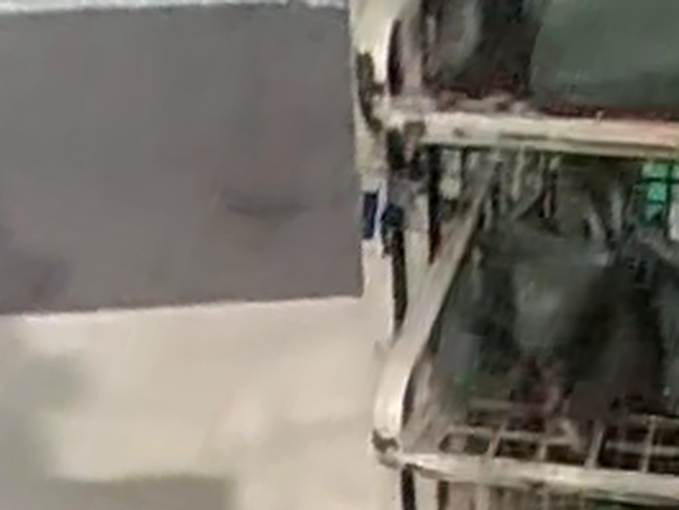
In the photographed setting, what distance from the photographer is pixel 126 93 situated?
0.956 meters

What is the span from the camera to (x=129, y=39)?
2.988 ft

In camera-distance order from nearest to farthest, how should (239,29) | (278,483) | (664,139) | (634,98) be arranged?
(664,139) → (634,98) → (239,29) → (278,483)

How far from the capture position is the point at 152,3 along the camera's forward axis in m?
0.898

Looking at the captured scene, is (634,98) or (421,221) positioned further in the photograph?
(421,221)

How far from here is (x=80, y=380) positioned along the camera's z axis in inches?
37.66

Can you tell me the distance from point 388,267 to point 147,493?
278mm

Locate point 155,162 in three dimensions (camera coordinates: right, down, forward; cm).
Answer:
(-12.9, -6.5, 101.7)

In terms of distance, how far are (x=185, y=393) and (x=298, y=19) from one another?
0.262m

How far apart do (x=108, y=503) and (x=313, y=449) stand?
147 millimetres

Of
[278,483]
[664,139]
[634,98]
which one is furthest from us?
[278,483]

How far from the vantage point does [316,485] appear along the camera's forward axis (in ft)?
3.352

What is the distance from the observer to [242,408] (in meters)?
0.981

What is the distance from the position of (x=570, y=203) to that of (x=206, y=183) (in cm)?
30.4

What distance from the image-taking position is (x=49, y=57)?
0.919 m

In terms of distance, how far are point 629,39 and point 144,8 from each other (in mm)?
297

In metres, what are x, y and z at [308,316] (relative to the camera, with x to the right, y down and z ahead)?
(-0.020, 0.040, 0.950)

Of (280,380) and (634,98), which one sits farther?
(280,380)

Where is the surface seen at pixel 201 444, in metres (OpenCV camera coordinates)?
(-0.095, 0.130, 0.995)

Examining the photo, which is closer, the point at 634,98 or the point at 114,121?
the point at 634,98

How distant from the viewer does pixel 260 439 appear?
0.997m

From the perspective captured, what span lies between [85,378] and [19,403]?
0.160 ft

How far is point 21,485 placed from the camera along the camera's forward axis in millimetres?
997
